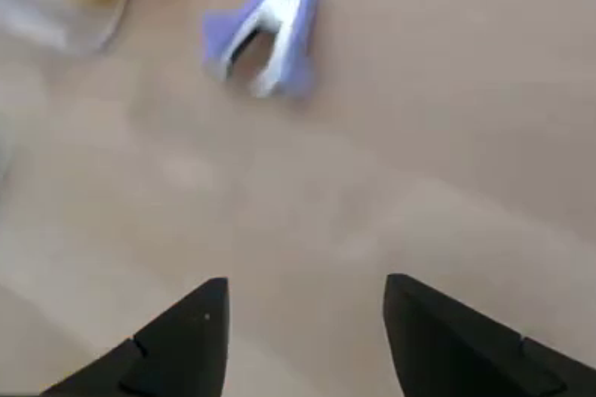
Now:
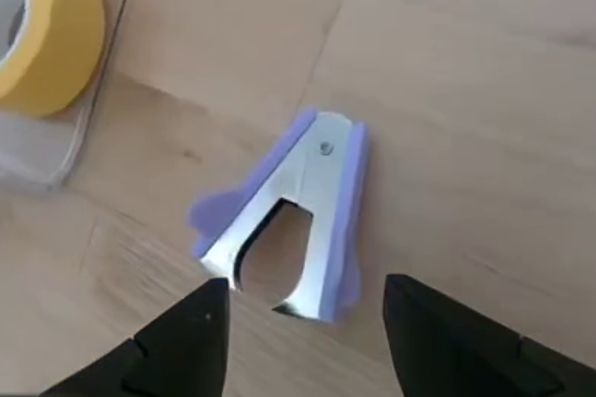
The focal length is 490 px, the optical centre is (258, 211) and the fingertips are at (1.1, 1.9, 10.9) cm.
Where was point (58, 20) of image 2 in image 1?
out of view
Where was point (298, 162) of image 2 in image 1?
[270, 3]
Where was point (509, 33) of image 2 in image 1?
out of view
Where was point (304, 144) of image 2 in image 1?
out of view
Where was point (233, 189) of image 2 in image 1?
[229, 15]
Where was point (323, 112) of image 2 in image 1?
out of view
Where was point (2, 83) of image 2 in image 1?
out of view
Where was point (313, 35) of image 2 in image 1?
out of view
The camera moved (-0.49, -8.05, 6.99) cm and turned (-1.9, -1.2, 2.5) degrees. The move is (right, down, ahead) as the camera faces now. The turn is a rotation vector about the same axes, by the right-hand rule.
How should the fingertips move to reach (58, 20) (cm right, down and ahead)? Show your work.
Same point in image 1: out of view, so can't triangulate
Estimated depth ≈ 15.7 cm
Right of the camera = (x − centre x) × depth / focal length = (58 − 258) × 15.7 / 490 = -6.4 cm
Down from the camera = (y − centre y) × depth / focal length = (20 − 211) × 15.7 / 490 = -6.1 cm
From the fingertips = (right, down, depth) − fingertips = (-6.4, -6.1, 15.7) − (1.1, 1.9, 10.9) = (-7.5, -8.0, 4.8) cm
Between the fingers? no
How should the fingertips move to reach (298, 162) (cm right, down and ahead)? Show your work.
Same point in image 1: (270, 3)
Lens distortion: small
Without the rotation = (270, 3) rotated by (1.9, 1.2, -2.5) degrees = (271, -17)
Parallax in y = -17 − 162 = -179 px
Pixels from centre = -17 − 211 = -228 px
Depth = (focal length × move down − pixels from centre × move ahead) / parallax = (490 × (-8.05) − (-228) × 6.99) / (-179) = (-3944.5 − (-1593.72)) / (-179) = -2350.78 / (-179) = 13.1 cm
Right of the camera = (x − centre x) × depth / focal length = (298 − 258) × 13.1 / 490 = 1.1 cm
Down from the camera = (y − centre y) × depth / focal length = (162 − 211) × 13.1 / 490 = -1.3 cm
From the fingertips = (right, down, depth) − fingertips = (1.1, -1.3, 13.1) − (1.1, 1.9, 10.9) = (0.0, -3.2, 2.2) cm
Between the fingers? no
